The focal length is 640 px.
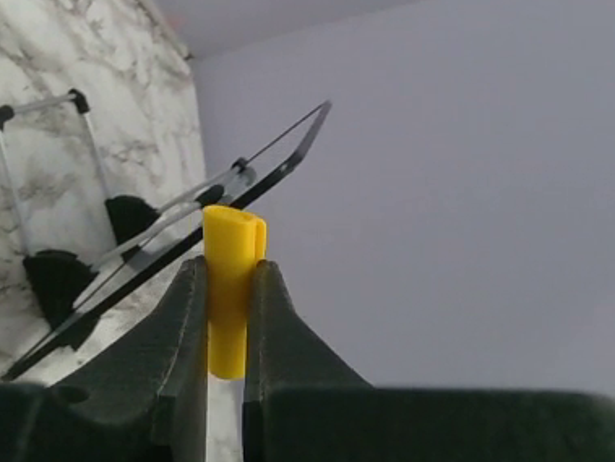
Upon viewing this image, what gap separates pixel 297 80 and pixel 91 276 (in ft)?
1.923

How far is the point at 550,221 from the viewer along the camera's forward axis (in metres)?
0.812

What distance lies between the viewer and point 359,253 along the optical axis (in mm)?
858

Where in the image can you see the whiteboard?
[281,151]

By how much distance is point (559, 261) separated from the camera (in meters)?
0.801

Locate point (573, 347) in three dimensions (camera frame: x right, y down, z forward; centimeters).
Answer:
(31.2, 13.6, 77.8)

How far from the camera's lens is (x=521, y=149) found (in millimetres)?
839

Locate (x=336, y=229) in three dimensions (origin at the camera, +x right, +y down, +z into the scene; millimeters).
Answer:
(38, -3, 872)

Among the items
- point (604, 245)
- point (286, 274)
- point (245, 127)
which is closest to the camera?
point (604, 245)

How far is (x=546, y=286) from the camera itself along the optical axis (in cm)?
79.9

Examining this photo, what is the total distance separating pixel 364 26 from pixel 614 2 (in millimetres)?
331

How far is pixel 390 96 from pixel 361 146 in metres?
0.083

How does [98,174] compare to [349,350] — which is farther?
[349,350]

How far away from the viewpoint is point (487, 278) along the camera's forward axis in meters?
0.816

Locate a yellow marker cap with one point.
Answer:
(229, 300)

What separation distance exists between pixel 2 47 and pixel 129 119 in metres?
0.212

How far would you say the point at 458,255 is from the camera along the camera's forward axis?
830 mm

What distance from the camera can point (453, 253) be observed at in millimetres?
831

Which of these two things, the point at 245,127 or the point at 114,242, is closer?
the point at 114,242
